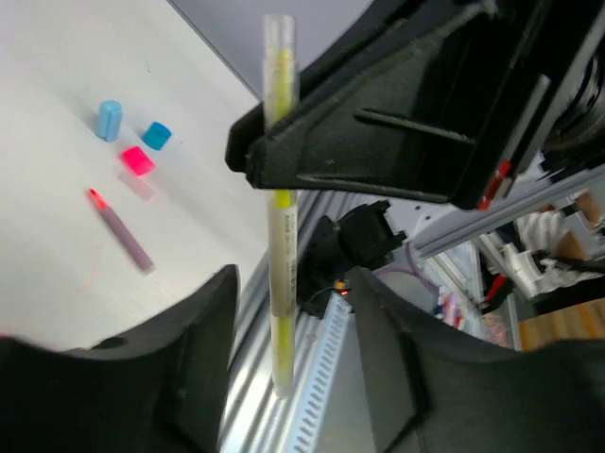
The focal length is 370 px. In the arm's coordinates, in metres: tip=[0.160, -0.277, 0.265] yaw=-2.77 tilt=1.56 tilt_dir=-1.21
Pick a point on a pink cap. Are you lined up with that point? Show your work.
Pink cap: pixel (135, 159)
Going straight down, the gripper lands at: (90, 400)
Offset right in the picture ≈ -0.045 m (as if seen from straight overhead; perspective puts the point's pixel right of the landing spot)
Offset up in the picture ≈ 0.251 m
Picture right, in the arm's axes = (cos(yaw), sin(yaw)) = (cos(-2.77), sin(-2.77)) = (-0.932, -0.363)
Picture up, in the arm's axes = (-sin(yaw), cos(yaw)) = (0.363, -0.932)
Move = offset right × picture right + offset up × picture up = -0.045 × (-0.932, -0.363) + 0.251 × (0.363, -0.932) = (0.133, -0.218) m
Goal = tip + move = (0.160, -0.277) + (0.133, -0.218) = (0.293, -0.495) m
Length of the move = √(0.133² + (-0.218)²) = 0.255 m
Lined up (within 0.02 m)? 0.255 ≥ 0.02, so no
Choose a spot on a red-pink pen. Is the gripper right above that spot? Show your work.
Red-pink pen: pixel (108, 214)
Going straight down, the gripper lands at: (90, 400)
Offset right in the picture ≈ -0.046 m (as if seen from straight overhead; perspective puts the point's pixel right of the landing spot)
Offset up in the picture ≈ 0.170 m
Picture right, in the arm's axes = (cos(yaw), sin(yaw)) = (cos(-2.77), sin(-2.77)) = (-0.932, -0.363)
Picture up, in the arm's axes = (-sin(yaw), cos(yaw)) = (0.363, -0.932)
Move = offset right × picture right + offset up × picture up = -0.046 × (-0.932, -0.363) + 0.170 × (0.363, -0.932) = (0.105, -0.142) m
Goal = tip + move = (0.160, -0.277) + (0.105, -0.142) = (0.265, -0.419) m
Length of the move = √(0.105² + (-0.142)²) = 0.177 m
Lined up (within 0.02 m)? 0.177 ≥ 0.02, so no
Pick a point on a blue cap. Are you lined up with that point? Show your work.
Blue cap: pixel (158, 134)
Going straight down, the gripper lands at: (90, 400)
Offset right in the picture ≈ -0.035 m (as if seen from straight overhead; perspective puts the point's pixel right of the landing spot)
Offset up in the picture ≈ 0.295 m
Picture right, in the arm's axes = (cos(yaw), sin(yaw)) = (cos(-2.77), sin(-2.77)) = (-0.932, -0.363)
Picture up, in the arm's axes = (-sin(yaw), cos(yaw)) = (0.363, -0.932)
Move = offset right × picture right + offset up × picture up = -0.035 × (-0.932, -0.363) + 0.295 × (0.363, -0.932) = (0.140, -0.262) m
Goal = tip + move = (0.160, -0.277) + (0.140, -0.262) = (0.300, -0.539) m
Length of the move = √(0.140² + (-0.262)²) = 0.297 m
Lined up (within 0.02 m)? 0.297 ≥ 0.02, so no
